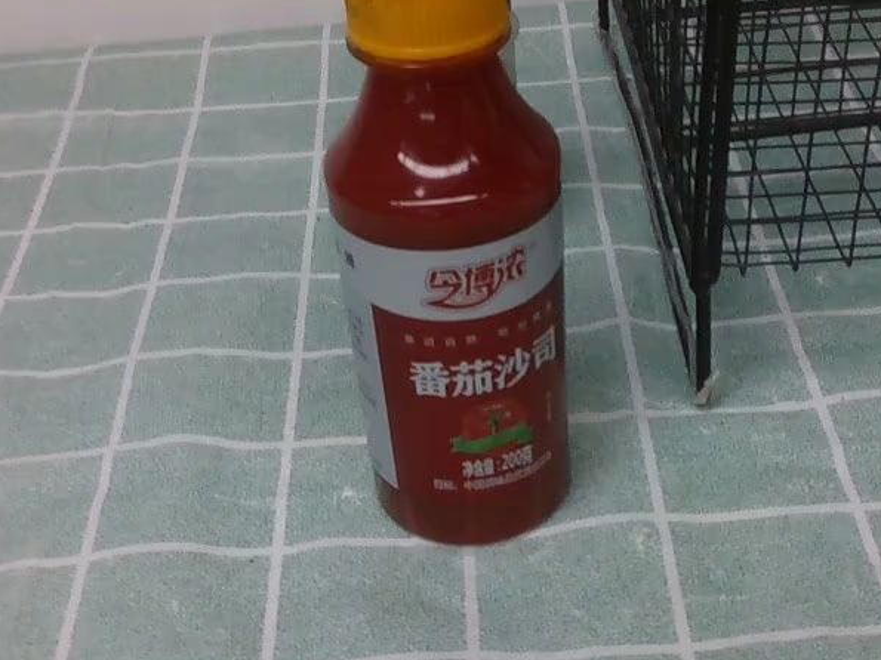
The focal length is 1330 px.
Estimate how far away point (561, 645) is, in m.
0.297
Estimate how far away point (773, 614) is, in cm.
30.0
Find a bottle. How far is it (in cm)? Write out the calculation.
Location: (447, 153)
Opposite edges: (339, 231), (561, 225)
Apparent size = sqrt((561 - 339)**2 + (231 - 225)**2) = 222 px
Physical size ~ 4.6 cm
Distance = focal length * physical size / apparent size = 1330 * 4.6 / 222 = 27.6 cm
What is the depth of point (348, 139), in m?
0.269
